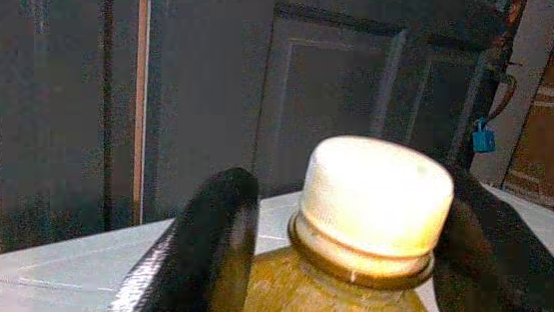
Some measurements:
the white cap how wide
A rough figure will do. 3cm
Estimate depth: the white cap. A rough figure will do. 7cm
